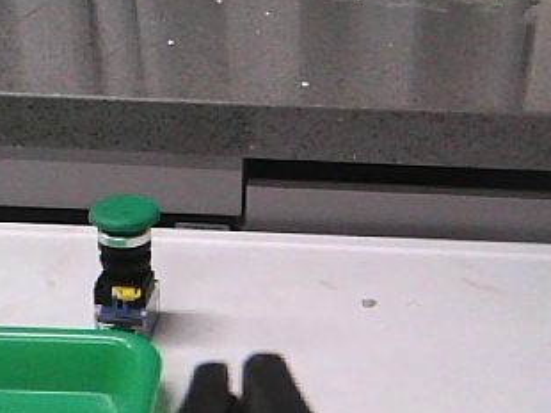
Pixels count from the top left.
<question>From where this photo was taken, how far away is the point at (148, 166)?</question>
<answer>603 mm.</answer>
<question>Kindly provide the distance between the point at (287, 134) and the point at (315, 250).</question>
<answer>81 mm.</answer>
<question>Okay, the point at (287, 134) versus the point at (509, 333): which one's closer to the camera?</question>
<answer>The point at (509, 333).</answer>
